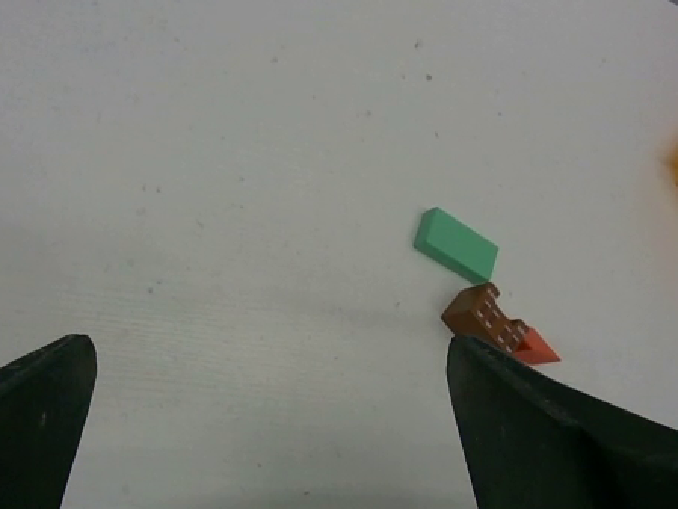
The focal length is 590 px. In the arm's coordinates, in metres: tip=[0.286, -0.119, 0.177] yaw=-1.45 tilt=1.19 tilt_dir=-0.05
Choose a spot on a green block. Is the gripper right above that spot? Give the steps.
Green block: at (444, 237)
Spot straight below the gripper: (137, 423)
Offset right in the image ≈ 0.194 m
Offset up in the image ≈ 0.130 m
Image right, in the arm's axes = (cos(yaw), sin(yaw)) = (cos(-1.45), sin(-1.45)) = (0.121, -0.993)
Image up, in the arm's axes = (-sin(yaw), cos(yaw)) = (0.993, 0.121)
Move = offset right * image right + offset up * image up = 0.194 * (0.121, -0.993) + 0.130 * (0.993, 0.121) = (0.153, -0.177) m
Target = tip + move = (0.286, -0.119) + (0.153, -0.177) = (0.439, -0.296) m
Length of the move = sqrt(0.153^2 + (-0.177)^2) = 0.234 m
Lined up (within 0.02 m)? 0.234 >= 0.02, so no
